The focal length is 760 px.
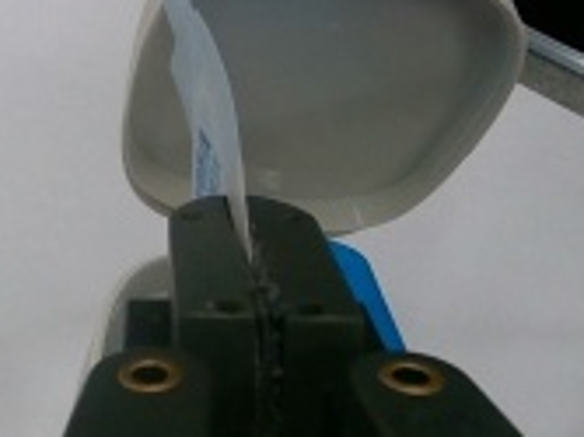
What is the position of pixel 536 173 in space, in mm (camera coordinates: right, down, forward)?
(119, -21, 399)

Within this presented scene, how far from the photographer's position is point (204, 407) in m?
0.073

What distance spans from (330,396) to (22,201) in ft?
0.773

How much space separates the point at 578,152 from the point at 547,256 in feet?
0.254

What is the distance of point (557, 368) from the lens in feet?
1.096

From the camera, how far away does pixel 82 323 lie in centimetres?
27.1

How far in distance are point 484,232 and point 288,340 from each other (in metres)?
0.289

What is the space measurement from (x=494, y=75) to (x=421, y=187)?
0.116 ft

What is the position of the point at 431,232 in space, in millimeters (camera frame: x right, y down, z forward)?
(61, 7, 354)

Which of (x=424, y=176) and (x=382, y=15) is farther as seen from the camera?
(x=424, y=176)

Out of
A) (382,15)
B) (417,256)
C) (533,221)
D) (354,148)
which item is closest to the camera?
(382,15)

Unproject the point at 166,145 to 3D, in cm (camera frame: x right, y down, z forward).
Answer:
(-2.8, -1.6, 16.9)

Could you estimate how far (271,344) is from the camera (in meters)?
0.090

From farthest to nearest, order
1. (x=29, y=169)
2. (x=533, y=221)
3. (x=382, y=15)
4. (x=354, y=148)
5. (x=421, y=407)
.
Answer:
(x=533, y=221)
(x=29, y=169)
(x=354, y=148)
(x=382, y=15)
(x=421, y=407)

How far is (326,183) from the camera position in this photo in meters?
0.186

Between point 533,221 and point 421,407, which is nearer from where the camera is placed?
point 421,407

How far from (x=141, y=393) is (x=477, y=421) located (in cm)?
3.3

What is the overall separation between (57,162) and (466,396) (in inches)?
10.22

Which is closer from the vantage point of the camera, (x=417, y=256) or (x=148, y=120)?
(x=148, y=120)

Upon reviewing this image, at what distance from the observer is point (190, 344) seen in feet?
0.288

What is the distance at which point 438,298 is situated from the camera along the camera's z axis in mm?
334

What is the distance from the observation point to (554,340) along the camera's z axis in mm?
342

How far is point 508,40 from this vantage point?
0.150 meters
